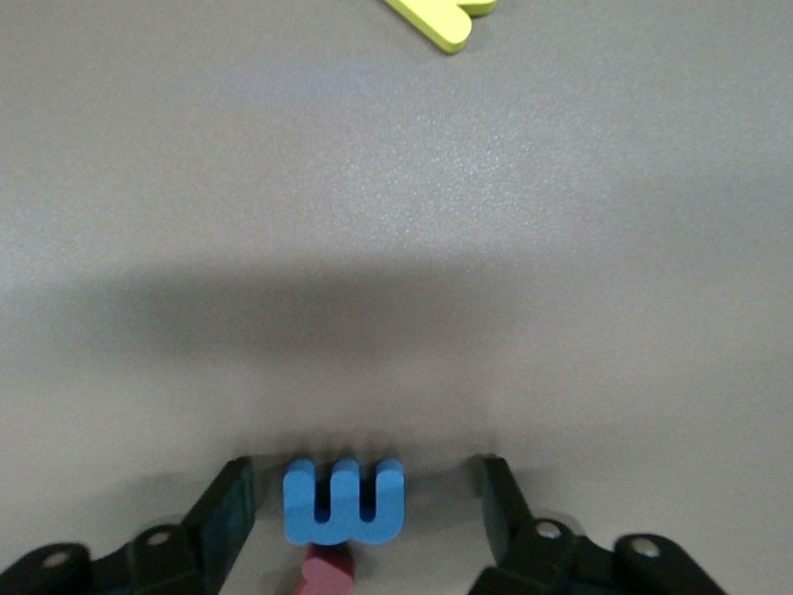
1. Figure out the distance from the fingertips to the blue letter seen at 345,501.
2.3 cm.
